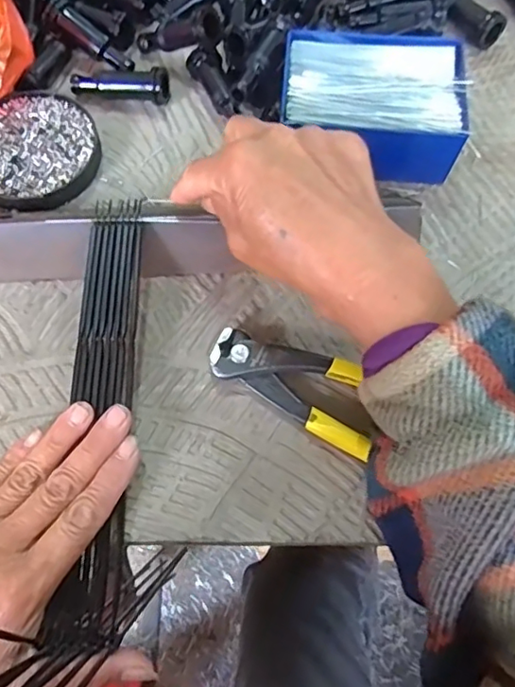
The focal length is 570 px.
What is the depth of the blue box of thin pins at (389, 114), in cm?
35.9
